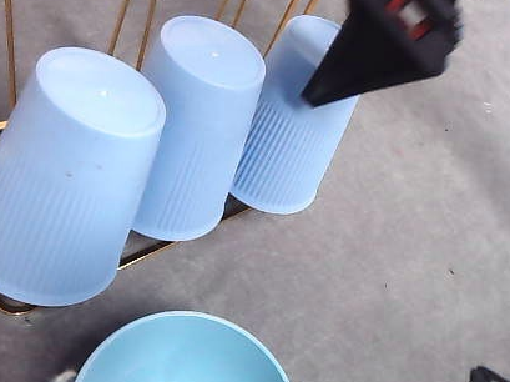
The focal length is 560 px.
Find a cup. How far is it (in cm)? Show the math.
Location: (49, 214)
Endpoints: (13, 297), (125, 64)
Size in pixels = sqrt((125 - 13)**2 + (297 - 64)**2) = 259 px
Actual size ~ 12.6 cm
Depth = focal length * actual size / size in pixels = 560 * 12.6 / 259 = 27.2 cm
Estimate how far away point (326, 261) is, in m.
0.453
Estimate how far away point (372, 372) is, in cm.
41.6
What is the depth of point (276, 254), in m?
0.435
